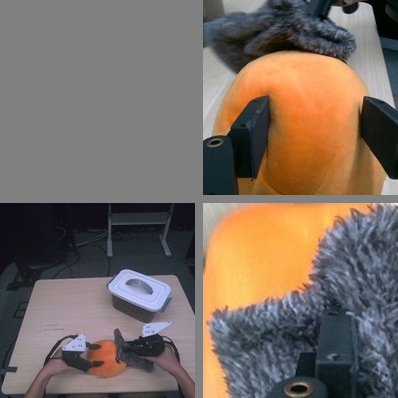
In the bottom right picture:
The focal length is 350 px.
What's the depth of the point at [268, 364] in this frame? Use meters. 0.09 meters
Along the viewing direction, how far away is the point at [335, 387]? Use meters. 0.07 meters
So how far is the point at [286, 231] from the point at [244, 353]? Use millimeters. 47 millimeters
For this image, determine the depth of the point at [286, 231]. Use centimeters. 12 centimeters
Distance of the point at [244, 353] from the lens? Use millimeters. 94 millimeters
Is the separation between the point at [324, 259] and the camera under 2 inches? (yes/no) no
